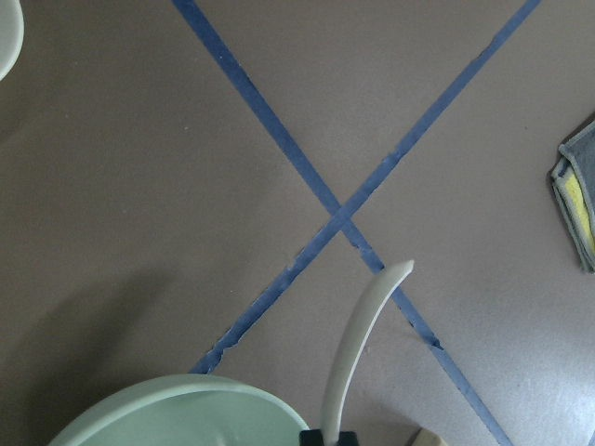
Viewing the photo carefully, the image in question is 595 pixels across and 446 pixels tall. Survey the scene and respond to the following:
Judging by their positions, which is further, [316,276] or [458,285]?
[458,285]

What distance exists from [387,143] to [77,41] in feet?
0.596

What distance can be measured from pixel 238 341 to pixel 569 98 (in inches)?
14.06

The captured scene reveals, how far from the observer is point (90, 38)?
0.629 ft

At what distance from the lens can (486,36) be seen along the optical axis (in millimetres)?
323

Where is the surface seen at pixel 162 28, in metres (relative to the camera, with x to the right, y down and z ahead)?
(-0.065, -0.094, 0.207)

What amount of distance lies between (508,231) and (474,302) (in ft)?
0.215

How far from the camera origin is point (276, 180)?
0.794ft

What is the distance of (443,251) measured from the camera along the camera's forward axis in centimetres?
31.4

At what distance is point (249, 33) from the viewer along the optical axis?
0.229 metres

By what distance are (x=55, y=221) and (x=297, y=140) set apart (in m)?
0.130

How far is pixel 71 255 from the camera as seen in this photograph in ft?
0.634

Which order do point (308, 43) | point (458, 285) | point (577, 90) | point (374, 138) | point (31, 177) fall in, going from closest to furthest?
point (31, 177), point (308, 43), point (374, 138), point (458, 285), point (577, 90)

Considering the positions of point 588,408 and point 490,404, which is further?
point 588,408

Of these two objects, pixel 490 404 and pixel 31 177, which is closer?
pixel 31 177

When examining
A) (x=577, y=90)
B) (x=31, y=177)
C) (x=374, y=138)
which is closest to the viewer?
(x=31, y=177)

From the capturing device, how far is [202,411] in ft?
0.669

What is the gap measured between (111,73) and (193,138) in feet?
0.152

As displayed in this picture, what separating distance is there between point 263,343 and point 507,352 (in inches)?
9.02

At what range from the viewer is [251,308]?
23.9 centimetres

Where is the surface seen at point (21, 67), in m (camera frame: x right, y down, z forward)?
(-0.115, -0.066, 0.180)

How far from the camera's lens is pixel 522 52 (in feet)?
1.133

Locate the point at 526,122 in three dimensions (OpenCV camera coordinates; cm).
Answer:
(18.7, -8.5, 35.3)
